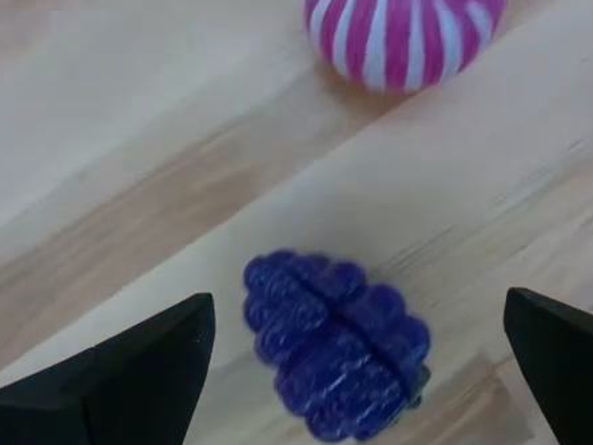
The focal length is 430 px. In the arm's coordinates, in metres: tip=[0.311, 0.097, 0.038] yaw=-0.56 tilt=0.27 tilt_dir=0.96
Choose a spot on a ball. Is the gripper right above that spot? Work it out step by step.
Ball: at (398, 38)
Spot straight below the gripper: (353, 299)
Error right in the picture ≈ 0.010 m
Error up in the picture ≈ 0.067 m
Picture right, in the arm's axes = (cos(yaw), sin(yaw)) = (cos(-0.56), sin(-0.56)) = (0.847, -0.531)
Picture up, in the arm's axes = (-sin(yaw), cos(yaw)) = (0.531, 0.847)
Move = error right × picture right + error up × picture up = 0.010 × (0.847, -0.531) + 0.067 × (0.531, 0.847) = (0.044, 0.051) m
Goal = tip + move = (0.311, 0.097) + (0.044, 0.051) = (0.355, 0.148) m
Length of the move = √(0.044² + 0.051²) = 0.067 m
Lined up (within 0.02 m)? 0.067 ≥ 0.02, so no
